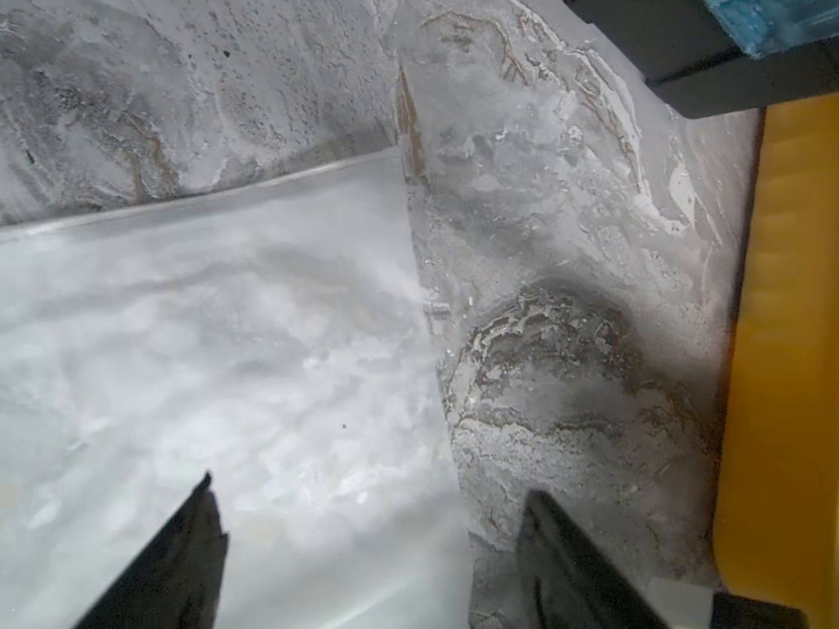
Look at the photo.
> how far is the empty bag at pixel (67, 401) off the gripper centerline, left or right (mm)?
Just about 113 mm to the left.
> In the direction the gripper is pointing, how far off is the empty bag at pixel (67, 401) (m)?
Approximately 0.073 m.
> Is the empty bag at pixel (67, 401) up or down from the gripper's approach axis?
Shift down.
